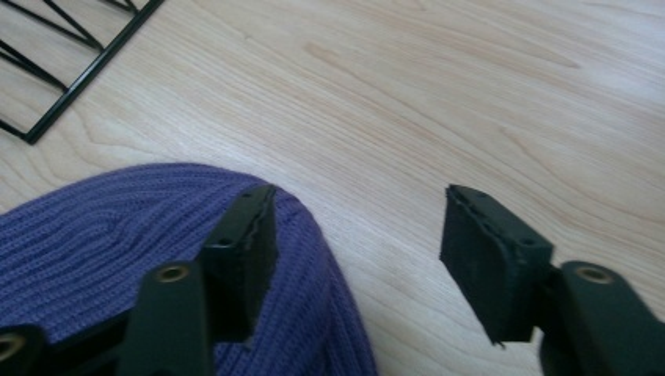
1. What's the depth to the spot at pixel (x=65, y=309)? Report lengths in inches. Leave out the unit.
4.7
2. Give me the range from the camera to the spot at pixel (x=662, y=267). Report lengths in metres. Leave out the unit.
0.152
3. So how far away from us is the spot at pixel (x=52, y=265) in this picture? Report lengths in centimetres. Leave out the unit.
13.0
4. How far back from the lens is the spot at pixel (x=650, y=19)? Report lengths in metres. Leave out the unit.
0.194
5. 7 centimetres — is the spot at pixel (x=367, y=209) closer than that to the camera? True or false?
false
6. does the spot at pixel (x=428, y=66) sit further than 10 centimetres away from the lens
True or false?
true
